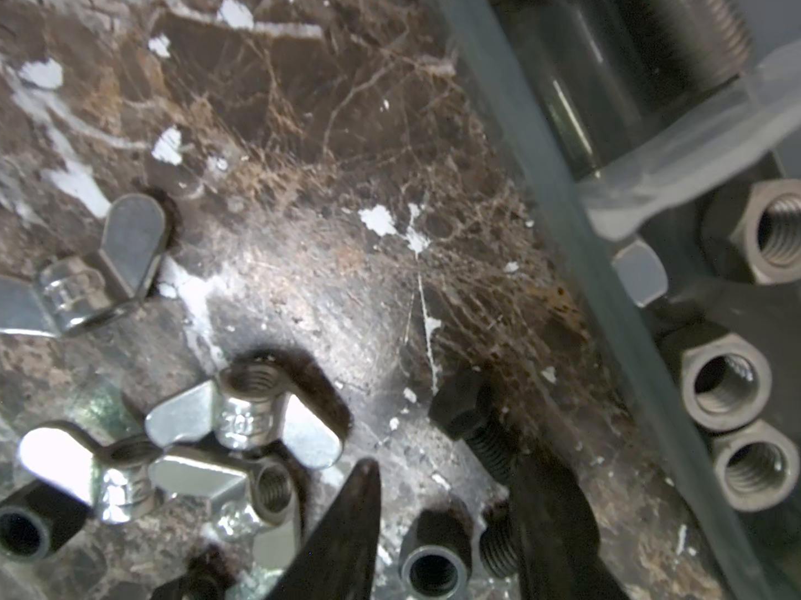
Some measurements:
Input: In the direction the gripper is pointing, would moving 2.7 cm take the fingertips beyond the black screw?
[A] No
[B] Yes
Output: B
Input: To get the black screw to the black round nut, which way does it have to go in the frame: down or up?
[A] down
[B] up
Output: A
